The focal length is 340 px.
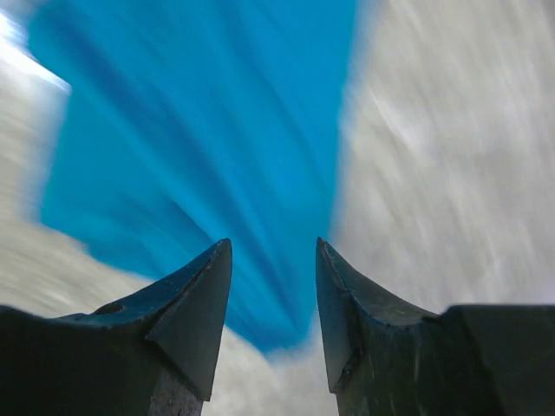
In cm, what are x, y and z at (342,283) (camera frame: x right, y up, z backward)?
(1.6, -2.2, -9.5)

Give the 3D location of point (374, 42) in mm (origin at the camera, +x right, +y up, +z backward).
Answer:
(58, 106, -219)

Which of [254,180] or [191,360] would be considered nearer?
[191,360]

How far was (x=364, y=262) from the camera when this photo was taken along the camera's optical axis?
0.883 ft

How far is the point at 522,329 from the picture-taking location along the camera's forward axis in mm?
32

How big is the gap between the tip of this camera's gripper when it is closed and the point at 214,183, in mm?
103

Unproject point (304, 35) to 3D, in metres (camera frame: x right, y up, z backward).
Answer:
(0.013, 0.107, -0.214)

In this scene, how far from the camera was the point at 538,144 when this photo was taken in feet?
0.833

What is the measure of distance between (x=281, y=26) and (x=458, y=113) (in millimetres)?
137

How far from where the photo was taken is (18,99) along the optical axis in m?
0.208

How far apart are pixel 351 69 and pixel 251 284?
17.1 cm

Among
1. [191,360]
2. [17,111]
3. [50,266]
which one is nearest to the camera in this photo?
[191,360]

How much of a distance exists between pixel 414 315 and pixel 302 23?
0.647ft

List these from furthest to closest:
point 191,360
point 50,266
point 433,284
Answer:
point 433,284 → point 50,266 → point 191,360

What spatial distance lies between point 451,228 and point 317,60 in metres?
0.164

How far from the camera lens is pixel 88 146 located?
22.0 cm

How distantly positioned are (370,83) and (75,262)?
0.794ft

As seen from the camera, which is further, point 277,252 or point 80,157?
point 277,252

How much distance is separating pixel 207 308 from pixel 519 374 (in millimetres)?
90

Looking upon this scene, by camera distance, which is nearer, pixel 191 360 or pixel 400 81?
pixel 191 360

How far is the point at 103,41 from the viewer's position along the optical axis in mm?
202

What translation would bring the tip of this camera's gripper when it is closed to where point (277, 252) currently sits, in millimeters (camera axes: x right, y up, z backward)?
(0, -17, -109)

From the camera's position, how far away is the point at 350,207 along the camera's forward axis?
25.3 cm

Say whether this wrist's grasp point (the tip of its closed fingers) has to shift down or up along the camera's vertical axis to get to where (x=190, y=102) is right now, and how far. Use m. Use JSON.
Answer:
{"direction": "up", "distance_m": 0.085}

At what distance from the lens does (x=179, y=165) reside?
9.06 inches

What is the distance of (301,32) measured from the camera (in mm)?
213

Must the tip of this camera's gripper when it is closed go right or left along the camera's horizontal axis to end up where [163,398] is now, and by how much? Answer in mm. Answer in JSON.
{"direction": "left", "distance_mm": 21}
